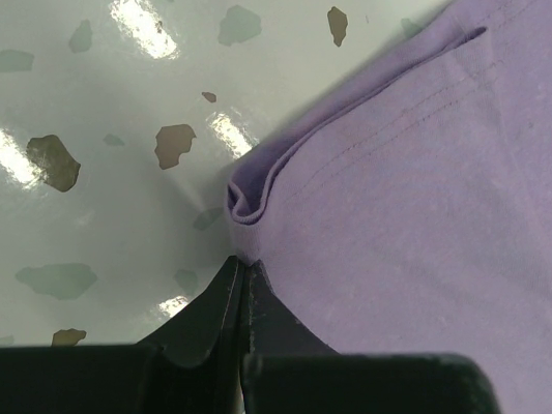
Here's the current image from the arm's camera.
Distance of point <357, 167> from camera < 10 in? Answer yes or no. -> Yes
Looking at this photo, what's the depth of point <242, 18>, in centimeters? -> It's roughly 13.3 cm from the lens.
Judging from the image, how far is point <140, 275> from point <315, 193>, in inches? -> The distance is about 2.8 in.
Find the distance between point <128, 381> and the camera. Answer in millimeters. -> 32 mm, roughly.
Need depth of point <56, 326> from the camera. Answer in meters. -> Point <56, 326> sits about 0.143 m away.
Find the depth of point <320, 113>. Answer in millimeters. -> 148 mm from the camera.
